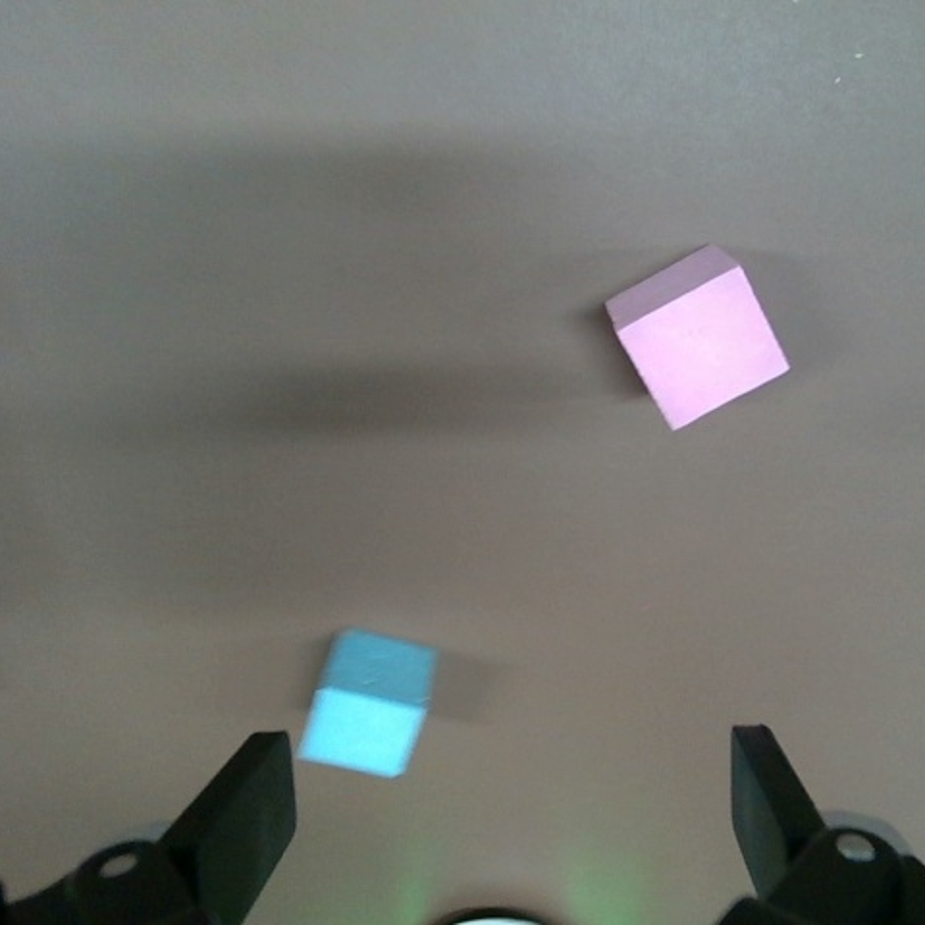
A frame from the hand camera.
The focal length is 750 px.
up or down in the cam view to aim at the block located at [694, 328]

up

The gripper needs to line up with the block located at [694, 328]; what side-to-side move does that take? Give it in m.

0.074 m to the right

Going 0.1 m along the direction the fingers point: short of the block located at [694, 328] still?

yes

